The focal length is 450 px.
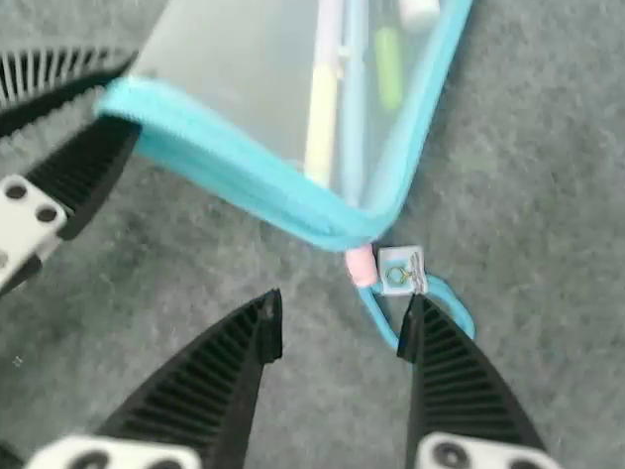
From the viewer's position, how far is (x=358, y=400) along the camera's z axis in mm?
282

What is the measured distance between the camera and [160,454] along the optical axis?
70 millimetres

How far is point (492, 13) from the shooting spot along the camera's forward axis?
0.855 ft

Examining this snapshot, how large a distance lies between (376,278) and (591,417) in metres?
0.178

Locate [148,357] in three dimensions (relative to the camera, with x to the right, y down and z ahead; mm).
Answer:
(-99, 74, 272)

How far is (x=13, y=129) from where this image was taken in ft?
0.483

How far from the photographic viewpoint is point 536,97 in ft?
0.880

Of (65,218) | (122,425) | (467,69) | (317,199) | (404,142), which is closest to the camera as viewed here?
(122,425)

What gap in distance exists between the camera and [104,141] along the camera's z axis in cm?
15.4

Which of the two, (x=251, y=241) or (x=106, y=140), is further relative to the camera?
(x=251, y=241)

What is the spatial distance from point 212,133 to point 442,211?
0.162 meters

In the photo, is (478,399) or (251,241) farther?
(251,241)

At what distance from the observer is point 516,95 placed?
0.268 meters

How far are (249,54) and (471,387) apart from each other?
7.14 inches

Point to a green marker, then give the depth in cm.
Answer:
[388, 67], 24.3 cm

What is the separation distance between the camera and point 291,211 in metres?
0.200

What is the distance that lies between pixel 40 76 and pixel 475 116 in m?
0.223

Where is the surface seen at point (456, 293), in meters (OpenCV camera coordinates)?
(0.090, 0.037, 0.279)
